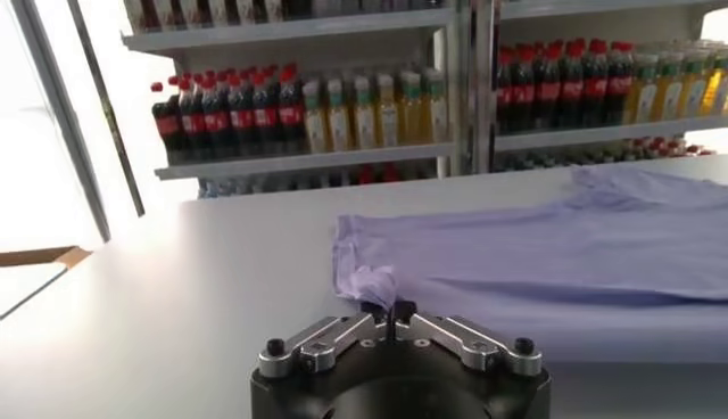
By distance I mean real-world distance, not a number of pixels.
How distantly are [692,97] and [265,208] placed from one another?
1.291 meters

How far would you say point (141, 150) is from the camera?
175.6 centimetres

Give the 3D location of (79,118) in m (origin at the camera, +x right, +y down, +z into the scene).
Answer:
(-1.301, -0.440, 1.697)

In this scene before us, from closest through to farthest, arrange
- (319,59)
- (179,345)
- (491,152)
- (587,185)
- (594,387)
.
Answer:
1. (594,387)
2. (179,345)
3. (587,185)
4. (491,152)
5. (319,59)

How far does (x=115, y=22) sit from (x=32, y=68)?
0.460m

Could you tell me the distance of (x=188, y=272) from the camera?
1.303 feet

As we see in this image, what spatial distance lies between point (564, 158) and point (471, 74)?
2.068 ft

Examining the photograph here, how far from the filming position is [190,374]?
0.268 metres

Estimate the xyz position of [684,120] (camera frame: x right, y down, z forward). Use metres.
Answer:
(0.950, -0.282, 1.103)

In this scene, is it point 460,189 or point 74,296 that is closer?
point 74,296

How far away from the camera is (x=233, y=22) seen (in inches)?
40.07

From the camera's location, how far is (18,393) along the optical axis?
0.863 ft

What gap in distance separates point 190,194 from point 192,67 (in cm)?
48.3

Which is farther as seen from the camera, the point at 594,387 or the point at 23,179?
the point at 23,179

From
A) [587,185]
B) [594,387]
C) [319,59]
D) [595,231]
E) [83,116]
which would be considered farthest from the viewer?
[83,116]

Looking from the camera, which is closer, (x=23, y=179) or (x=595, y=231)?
(x=595, y=231)

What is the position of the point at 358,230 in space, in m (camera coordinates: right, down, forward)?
(-0.006, 0.017, 0.426)

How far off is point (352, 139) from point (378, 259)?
0.797 m

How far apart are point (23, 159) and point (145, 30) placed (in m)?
1.307

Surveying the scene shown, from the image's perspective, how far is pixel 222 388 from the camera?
25.5 centimetres

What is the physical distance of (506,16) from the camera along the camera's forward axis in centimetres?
99.1

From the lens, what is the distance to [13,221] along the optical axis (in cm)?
190.0

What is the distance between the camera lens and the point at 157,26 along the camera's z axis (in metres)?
1.020
